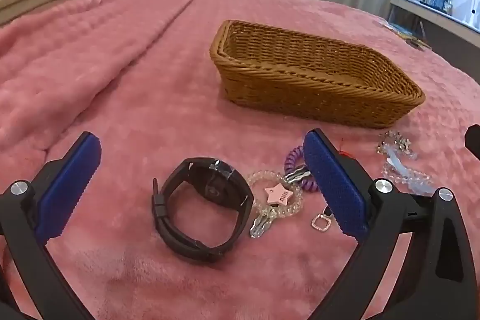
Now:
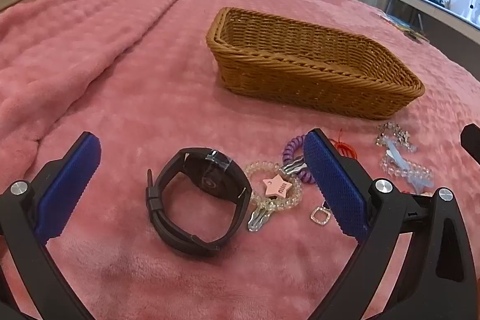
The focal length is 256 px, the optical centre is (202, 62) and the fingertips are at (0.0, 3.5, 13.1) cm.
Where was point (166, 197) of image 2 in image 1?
[171, 205]
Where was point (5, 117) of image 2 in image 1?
[13, 126]
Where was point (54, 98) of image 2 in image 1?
[61, 108]
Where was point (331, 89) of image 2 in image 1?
[332, 100]
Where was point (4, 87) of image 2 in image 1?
[12, 97]
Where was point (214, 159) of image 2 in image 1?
[217, 168]
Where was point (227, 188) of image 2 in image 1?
[230, 196]
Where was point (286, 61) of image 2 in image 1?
[287, 73]
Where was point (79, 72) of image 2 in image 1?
[85, 83]
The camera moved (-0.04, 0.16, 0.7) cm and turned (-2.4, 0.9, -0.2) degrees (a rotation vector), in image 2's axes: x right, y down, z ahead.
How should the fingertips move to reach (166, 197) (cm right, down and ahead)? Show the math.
Match in image 1: (171, 205)
Lens distortion: too large to triangulate
Depth by eye ≈ 15.7 cm
Right of the camera ≈ -2.5 cm
Down from the camera ≈ 9.2 cm
Offset = (right, down, depth) - fingertips = (-2.5, 9.2, 15.7) - (0.0, 3.5, 13.1) = (-2.5, 5.7, 2.6) cm
Is that point where the fingertips would close? no
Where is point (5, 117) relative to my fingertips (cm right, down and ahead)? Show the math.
Match in image 1: (13, 126)
Lens distortion: too large to triangulate
Depth by eye ≈ 15.1 cm
Right of the camera ≈ -15.3 cm
Down from the camera ≈ 4.2 cm
Offset = (right, down, depth) - fingertips = (-15.3, 4.2, 15.1) - (0.0, 3.5, 13.1) = (-15.3, 0.7, 2.0) cm
Is that point where the fingertips would close? no
